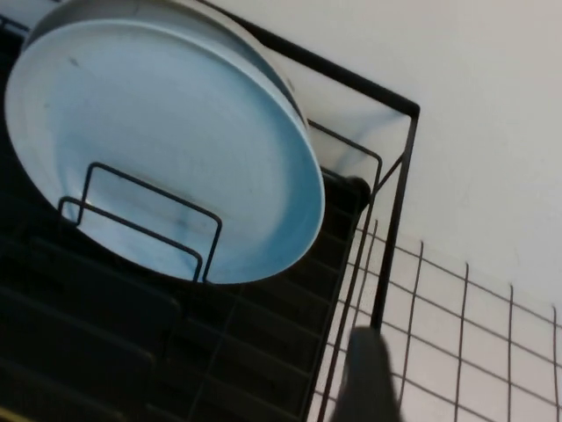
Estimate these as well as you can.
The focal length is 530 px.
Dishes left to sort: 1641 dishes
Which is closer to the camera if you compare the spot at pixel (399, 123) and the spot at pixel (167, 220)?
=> The spot at pixel (167, 220)
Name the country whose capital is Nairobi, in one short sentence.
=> Nairobi is the capital of Kenya.
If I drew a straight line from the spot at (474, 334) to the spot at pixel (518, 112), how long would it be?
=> 216mm
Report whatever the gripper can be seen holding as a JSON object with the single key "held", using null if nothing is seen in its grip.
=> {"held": null}
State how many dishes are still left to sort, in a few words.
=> 1641 dishes left
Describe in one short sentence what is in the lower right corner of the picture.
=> It is a white surface with a pattern of dark grid lines.
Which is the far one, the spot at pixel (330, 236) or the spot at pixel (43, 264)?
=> The spot at pixel (330, 236)
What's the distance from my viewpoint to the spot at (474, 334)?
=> 507mm
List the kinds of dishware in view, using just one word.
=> Plates
